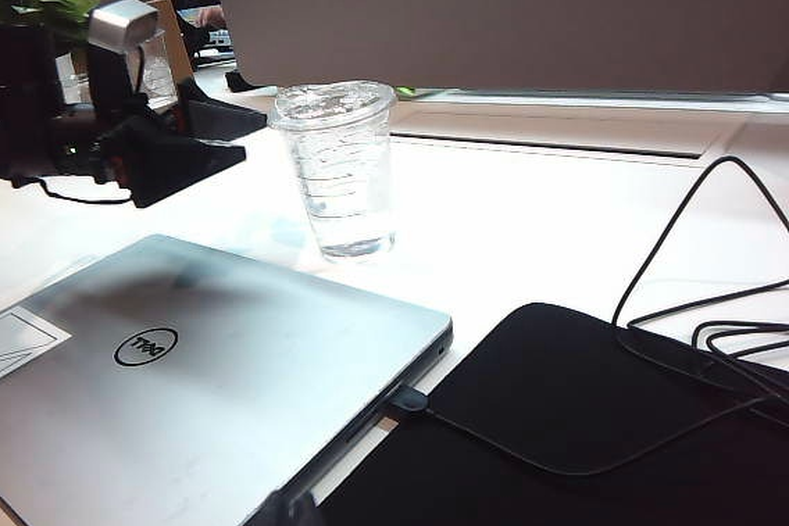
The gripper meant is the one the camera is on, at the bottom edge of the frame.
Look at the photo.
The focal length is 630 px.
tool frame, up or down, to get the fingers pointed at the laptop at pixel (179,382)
Down.
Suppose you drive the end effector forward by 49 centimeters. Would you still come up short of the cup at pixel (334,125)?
No.
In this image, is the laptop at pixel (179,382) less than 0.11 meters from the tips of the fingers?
No.
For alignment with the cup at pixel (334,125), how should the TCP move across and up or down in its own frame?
1.1 centimeters to the left, then 5.8 centimeters down.
